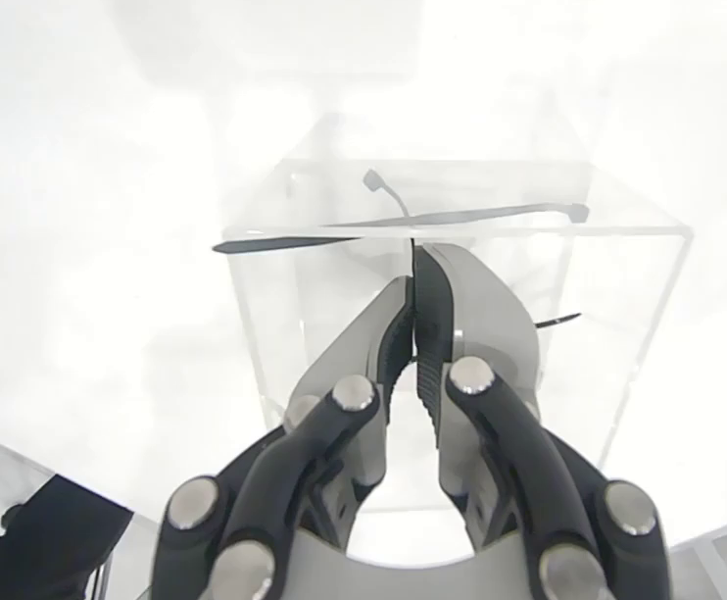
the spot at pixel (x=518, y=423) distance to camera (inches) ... 3.0
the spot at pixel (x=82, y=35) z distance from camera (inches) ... 4.2
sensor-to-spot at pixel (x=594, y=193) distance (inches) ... 4.7
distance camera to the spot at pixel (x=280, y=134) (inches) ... 4.6
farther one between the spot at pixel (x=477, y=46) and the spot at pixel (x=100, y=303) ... spot at pixel (x=100, y=303)
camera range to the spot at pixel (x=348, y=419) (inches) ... 3.3
